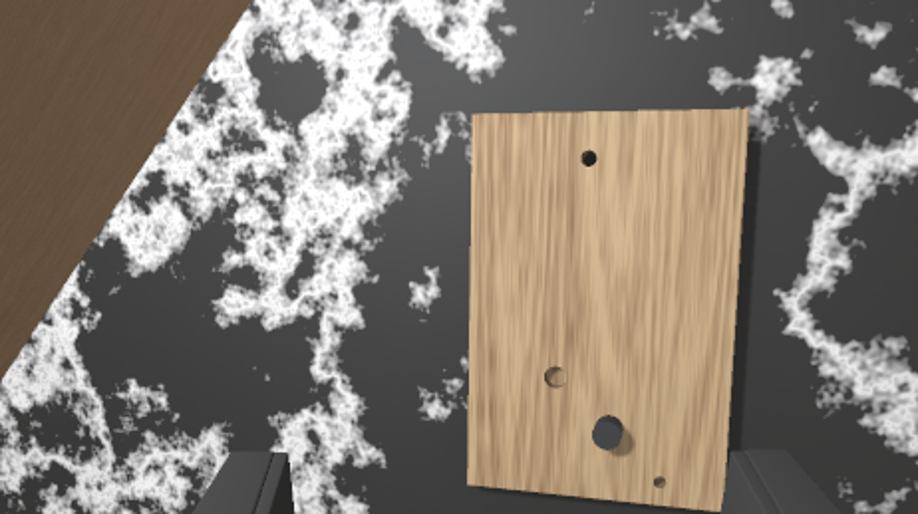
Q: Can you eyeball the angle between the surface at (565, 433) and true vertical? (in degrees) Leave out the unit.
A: 90
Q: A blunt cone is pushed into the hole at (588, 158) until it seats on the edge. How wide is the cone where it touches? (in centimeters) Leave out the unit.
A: 0.8
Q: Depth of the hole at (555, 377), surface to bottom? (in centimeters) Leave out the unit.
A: 0.8
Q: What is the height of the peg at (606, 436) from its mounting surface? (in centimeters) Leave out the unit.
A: 1.3
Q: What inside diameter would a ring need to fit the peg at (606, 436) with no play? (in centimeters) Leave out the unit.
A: 1.5
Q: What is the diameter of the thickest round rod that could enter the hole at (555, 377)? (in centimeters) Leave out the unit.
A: 1.2
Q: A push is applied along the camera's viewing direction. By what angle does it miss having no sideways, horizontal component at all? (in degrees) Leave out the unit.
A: 16
